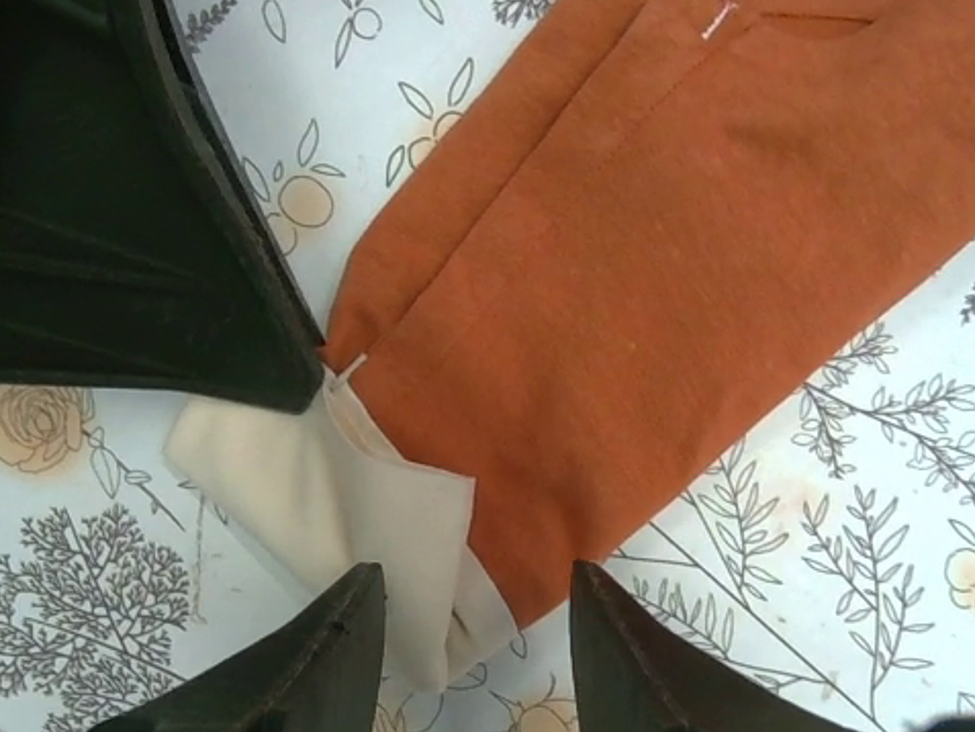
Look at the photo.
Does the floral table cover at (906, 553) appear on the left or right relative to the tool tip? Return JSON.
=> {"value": "right"}
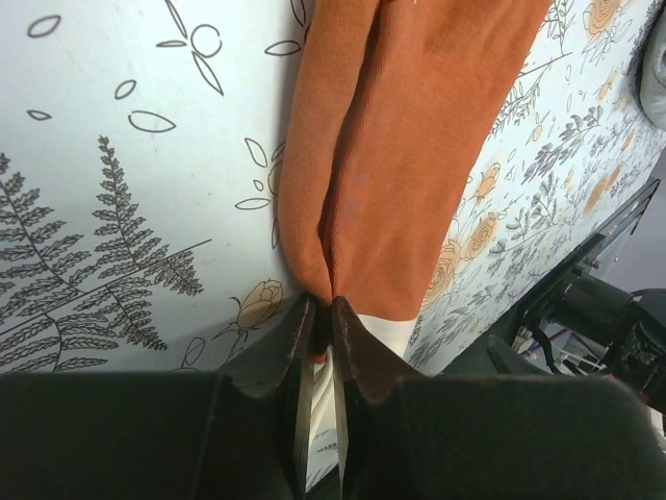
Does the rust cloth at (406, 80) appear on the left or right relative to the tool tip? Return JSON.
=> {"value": "right"}
